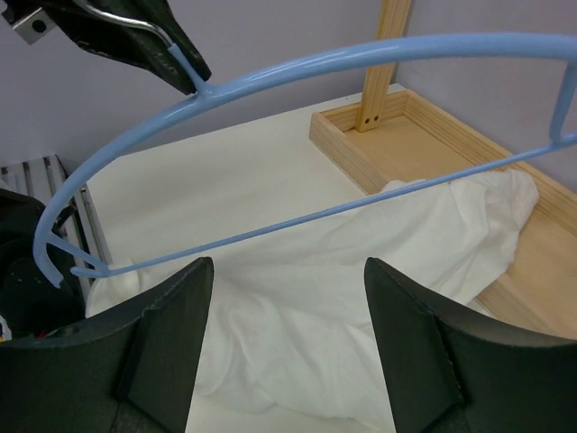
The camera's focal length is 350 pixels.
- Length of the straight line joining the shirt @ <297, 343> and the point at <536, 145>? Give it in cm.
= 58.0
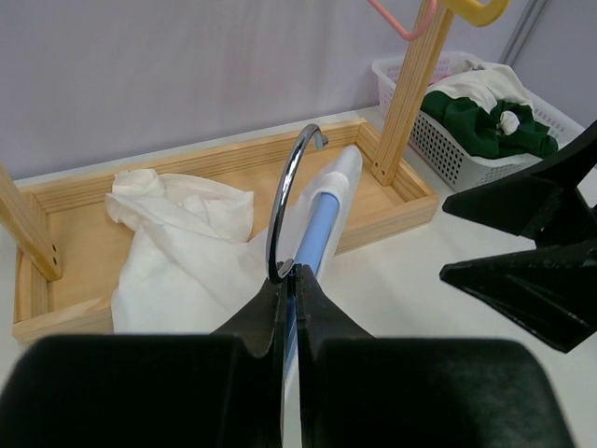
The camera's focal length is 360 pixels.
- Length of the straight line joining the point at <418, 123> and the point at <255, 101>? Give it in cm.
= 30.4
